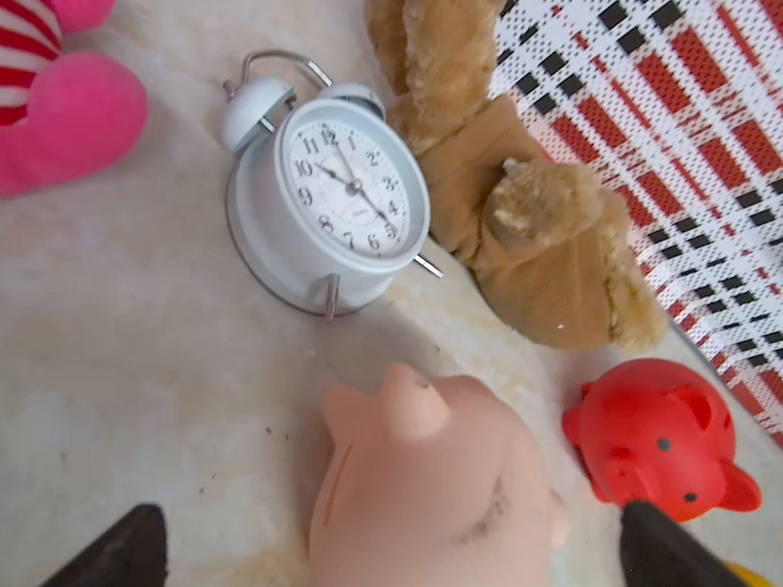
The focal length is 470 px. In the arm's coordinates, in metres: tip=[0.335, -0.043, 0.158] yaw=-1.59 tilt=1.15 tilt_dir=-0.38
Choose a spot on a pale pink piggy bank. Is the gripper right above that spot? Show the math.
Pale pink piggy bank: pixel (441, 523)
Spot straight below the gripper: (165, 551)
Offset right in the picture ≈ 0.069 m
Offset up in the picture ≈ 0.007 m
Picture right, in the arm's axes = (cos(yaw), sin(yaw)) = (cos(-1.59), sin(-1.59)) = (-0.019, -1.000)
Picture up, in the arm's axes = (-sin(yaw), cos(yaw)) = (1.000, -0.019)
Move = offset right × picture right + offset up × picture up = 0.069 × (-0.019, -1.000) + 0.007 × (1.000, -0.019) = (0.006, -0.069) m
Goal = tip + move = (0.335, -0.043) + (0.006, -0.069) = (0.341, -0.112) m
Length of the move = √(0.006² + (-0.069)²) = 0.069 m
Lined up (within 0.02 m)? 0.069 ≥ 0.02, so no
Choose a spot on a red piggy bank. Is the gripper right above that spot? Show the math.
Red piggy bank: pixel (647, 427)
Spot straight below the gripper: (165, 551)
Offset right in the picture ≈ 0.280 m
Offset up in the picture ≈ 0.072 m
Picture right, in the arm's axes = (cos(yaw), sin(yaw)) = (cos(-1.59), sin(-1.59)) = (-0.019, -1.000)
Picture up, in the arm's axes = (-sin(yaw), cos(yaw)) = (1.000, -0.019)
Move = offset right × picture right + offset up × picture up = 0.280 × (-0.019, -1.000) + 0.072 × (1.000, -0.019) = (0.067, -0.281) m
Goal = tip + move = (0.335, -0.043) + (0.067, -0.281) = (0.402, -0.324) m
Length of the move = √(0.067² + (-0.281)²) = 0.289 m
Lined up (within 0.02 m)? 0.289 ≥ 0.02, so no
